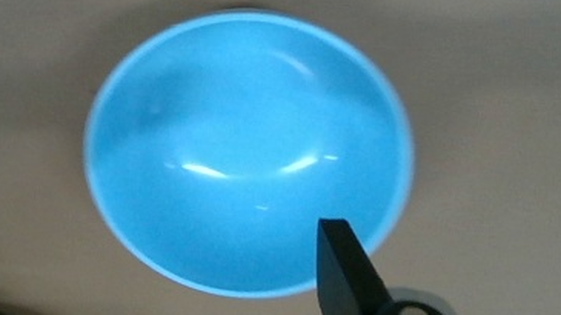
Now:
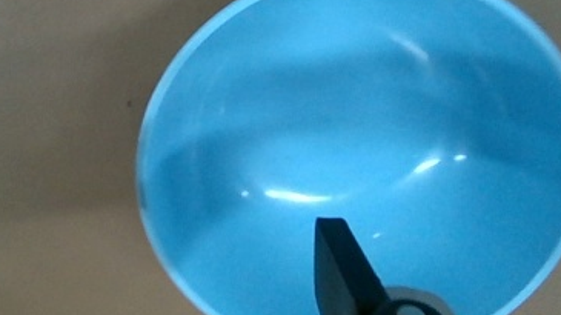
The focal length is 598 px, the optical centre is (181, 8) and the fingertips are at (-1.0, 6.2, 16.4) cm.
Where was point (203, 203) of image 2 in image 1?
[137, 168]
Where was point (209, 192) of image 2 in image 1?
[143, 161]
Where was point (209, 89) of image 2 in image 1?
[151, 82]
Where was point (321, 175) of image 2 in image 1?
[229, 158]
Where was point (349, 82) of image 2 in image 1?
[256, 89]
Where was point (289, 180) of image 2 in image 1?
[206, 158]
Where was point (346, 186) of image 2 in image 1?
[245, 168]
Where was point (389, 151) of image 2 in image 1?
[278, 145]
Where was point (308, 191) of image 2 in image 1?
[218, 168]
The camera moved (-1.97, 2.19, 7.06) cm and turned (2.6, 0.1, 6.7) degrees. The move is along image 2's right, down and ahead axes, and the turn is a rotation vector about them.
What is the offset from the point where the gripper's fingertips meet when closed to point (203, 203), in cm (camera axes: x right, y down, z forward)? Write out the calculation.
Match in image 1: (137, 168)
Lens distortion: small
Without the rotation = (137, 168) rotated by (-2.6, -0.1, -6.7) degrees = (156, 202)
Parallax in x = 156 - 203 = -47 px
Pixels from centre = 156 - 181 = -25 px
Depth = (focal length * move right - pixels from centre * move ahead) / parallax = (598 * (-1.97) - (-25) * 7.06) / (-47) = (-1178.06 - (-176.5)) / (-47) = -1001.56 / (-47) = 21.3 cm
Right of the camera = (x - centre x) * depth / focal length = (203 - 181) * 21.3 / 598 = 0.8 cm
Down from the camera = (y - centre y) * depth / focal length = (203 - 8) * 21.3 / 598 = 6.9 cm
Offset = (right, down, depth) - fingertips = (0.8, 6.9, 21.3) - (-1.0, 6.2, 16.4) = (1.8, 0.7, 4.9) cm
Between the fingers? no
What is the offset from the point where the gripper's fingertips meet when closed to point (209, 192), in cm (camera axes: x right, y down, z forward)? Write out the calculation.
Match in image 1: (143, 161)
Lens distortion: small
Without the rotation = (143, 161) rotated by (-2.6, -0.1, -6.7) degrees = (161, 194)
Parallax in x = 161 - 209 = -48 px
Pixels from centre = 161 - 181 = -20 px
Depth = (focal length * move right - pixels from centre * move ahead) / parallax = (598 * (-1.97) - (-20) * 7.06) / (-48) = (-1178.06 - (-141.2)) / (-48) = -1036.86 / (-48) = 21.6 cm
Right of the camera = (x - centre x) * depth / focal length = (209 - 181) * 21.6 / 598 = 1.0 cm
Down from the camera = (y - centre y) * depth / focal length = (192 - 8) * 21.6 / 598 = 6.6 cm
Offset = (right, down, depth) - fingertips = (1.0, 6.6, 21.6) - (-1.0, 6.2, 16.4) = (2.0, 0.4, 5.2) cm
Between the fingers? no
